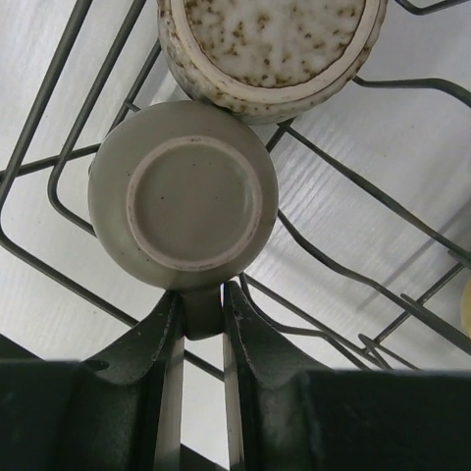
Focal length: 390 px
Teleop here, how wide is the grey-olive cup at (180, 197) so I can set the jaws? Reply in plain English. 6.1 centimetres
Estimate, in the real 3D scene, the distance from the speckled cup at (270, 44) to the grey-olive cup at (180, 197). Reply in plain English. 5.3 centimetres
